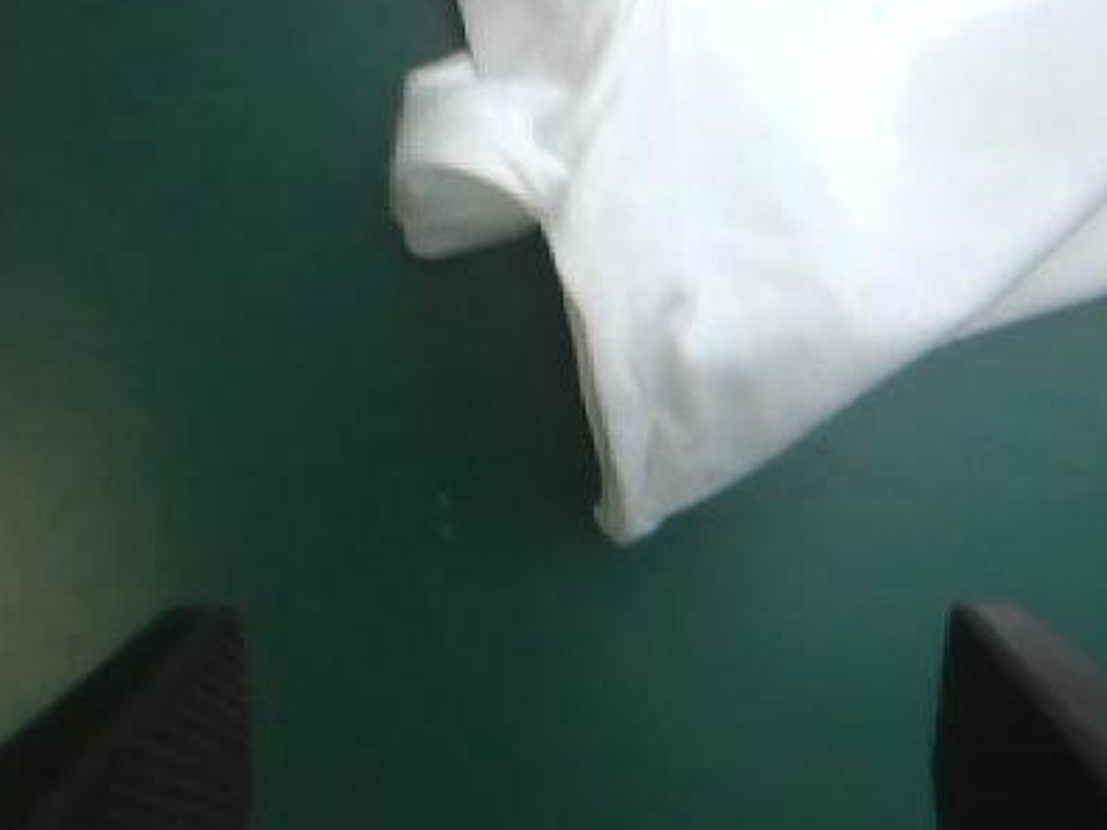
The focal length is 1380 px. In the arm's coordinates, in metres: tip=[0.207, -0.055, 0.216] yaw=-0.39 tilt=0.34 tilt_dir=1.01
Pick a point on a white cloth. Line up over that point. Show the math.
White cloth: at (887, 46)
Where the gripper would land: (559, 494)
Offset right in the picture ≈ 0.058 m
Offset up in the picture ≈ 0.077 m
Picture right, in the arm's axes = (cos(yaw), sin(yaw)) = (cos(-0.39), sin(-0.39)) = (0.925, -0.380)
Picture up, in the arm's axes = (-sin(yaw), cos(yaw)) = (0.380, 0.925)
Move = offset right × picture right + offset up × picture up = 0.058 × (0.925, -0.380) + 0.077 × (0.380, 0.925) = (0.083, 0.049) m
New position = tip + move = (0.207, -0.055) + (0.083, 0.049) = (0.290, -0.006) m
Distance to move = √(0.083² + 0.049²) = 0.096 m
Lined up before the move (within 0.02 m)? 0.096 ≥ 0.02, so no
